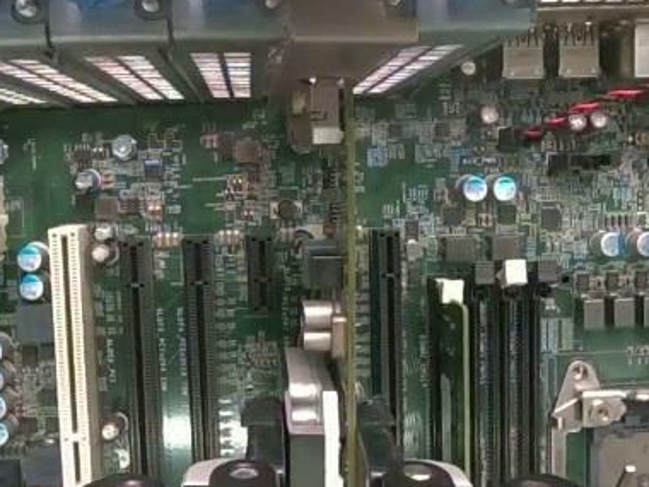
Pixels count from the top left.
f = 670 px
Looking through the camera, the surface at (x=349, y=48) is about 11.9cm away.
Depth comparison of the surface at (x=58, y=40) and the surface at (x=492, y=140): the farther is the surface at (x=492, y=140).
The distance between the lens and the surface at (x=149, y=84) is 16.5cm.
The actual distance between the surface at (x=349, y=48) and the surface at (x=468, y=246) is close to 11.8cm.
